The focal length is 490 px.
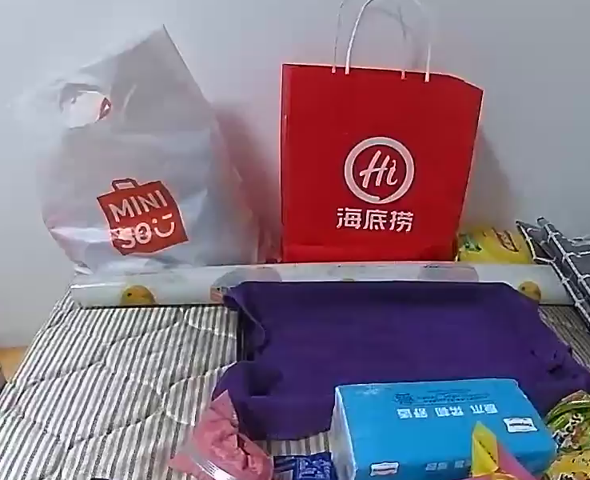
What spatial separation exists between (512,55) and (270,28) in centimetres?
33.9

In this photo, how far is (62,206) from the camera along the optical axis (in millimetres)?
549

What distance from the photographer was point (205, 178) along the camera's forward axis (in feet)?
1.80

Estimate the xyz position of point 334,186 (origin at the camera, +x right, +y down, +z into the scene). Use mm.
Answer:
(47, -65, 600)

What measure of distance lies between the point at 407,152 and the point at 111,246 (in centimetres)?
37.0

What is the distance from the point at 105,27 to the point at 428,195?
48.4cm

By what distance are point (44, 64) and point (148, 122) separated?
0.26 metres

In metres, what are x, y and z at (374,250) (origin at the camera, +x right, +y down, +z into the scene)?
(0.102, 0.013, 0.631)

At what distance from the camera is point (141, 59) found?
1.511 feet

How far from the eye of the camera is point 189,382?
44.8 centimetres

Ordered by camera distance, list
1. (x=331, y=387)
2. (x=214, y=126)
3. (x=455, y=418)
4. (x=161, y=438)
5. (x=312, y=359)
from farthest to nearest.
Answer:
1. (x=214, y=126)
2. (x=312, y=359)
3. (x=331, y=387)
4. (x=161, y=438)
5. (x=455, y=418)

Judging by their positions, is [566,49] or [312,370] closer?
[312,370]

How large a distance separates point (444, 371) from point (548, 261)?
0.30m

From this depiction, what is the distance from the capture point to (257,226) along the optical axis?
646 millimetres

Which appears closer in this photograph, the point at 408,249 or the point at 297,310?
the point at 297,310

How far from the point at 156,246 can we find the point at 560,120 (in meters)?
0.61

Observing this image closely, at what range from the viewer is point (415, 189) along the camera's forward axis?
1.965 ft

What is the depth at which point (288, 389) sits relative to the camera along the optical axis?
17.07 inches

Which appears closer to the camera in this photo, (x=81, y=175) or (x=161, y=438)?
(x=161, y=438)

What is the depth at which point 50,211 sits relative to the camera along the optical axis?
0.55 metres

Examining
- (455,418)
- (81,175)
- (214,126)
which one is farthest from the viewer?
(214,126)

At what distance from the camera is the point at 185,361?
0.48 m

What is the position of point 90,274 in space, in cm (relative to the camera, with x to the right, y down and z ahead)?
(-25.2, 3.4, 57.2)
